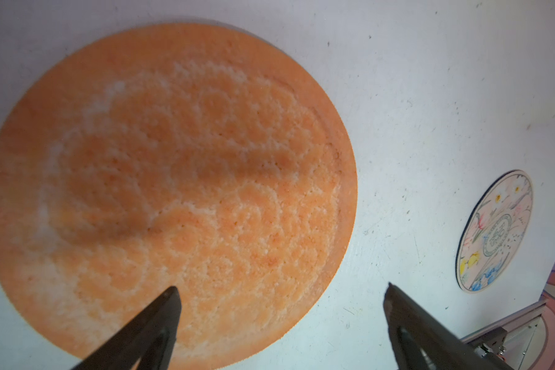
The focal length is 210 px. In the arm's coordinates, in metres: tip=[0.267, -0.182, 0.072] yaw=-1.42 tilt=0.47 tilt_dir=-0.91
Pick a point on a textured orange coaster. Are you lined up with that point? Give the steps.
Textured orange coaster: at (168, 175)
Spot straight below the gripper: (247, 241)
Error right in the picture ≈ -0.042 m
Error up in the picture ≈ 0.048 m
Picture right, in the arm's axes = (cos(yaw), sin(yaw)) = (cos(-1.42), sin(-1.42)) = (0.150, -0.989)
Picture up, in the arm's axes = (-sin(yaw), cos(yaw)) = (0.989, 0.150)
Move = error right × picture right + error up × picture up = -0.042 × (0.150, -0.989) + 0.048 × (0.989, 0.150) = (0.041, 0.049) m
Goal = tip + move = (0.267, -0.182) + (0.041, 0.049) = (0.308, -0.133) m
Distance to move = √(0.041² + 0.049²) = 0.064 m
Lined up (within 0.02 m)? 0.064 ≥ 0.02, so no
